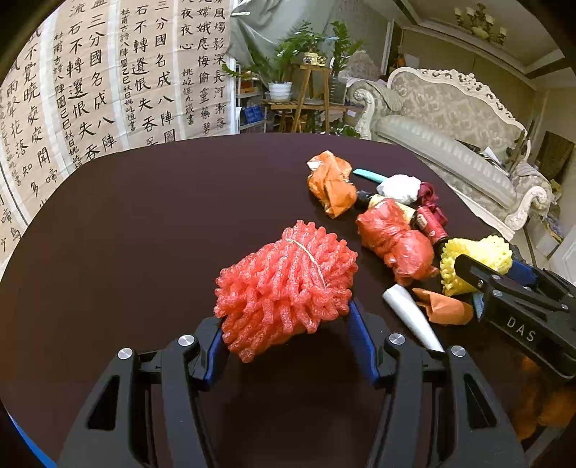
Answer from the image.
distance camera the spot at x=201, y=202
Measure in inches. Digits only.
8.8

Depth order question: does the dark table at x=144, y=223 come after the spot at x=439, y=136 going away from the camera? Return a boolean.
false

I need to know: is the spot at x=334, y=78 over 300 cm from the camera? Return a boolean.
false

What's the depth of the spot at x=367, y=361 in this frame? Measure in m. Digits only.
0.072

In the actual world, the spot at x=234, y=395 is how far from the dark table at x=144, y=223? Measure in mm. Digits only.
186

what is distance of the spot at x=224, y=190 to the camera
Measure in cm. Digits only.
24.0

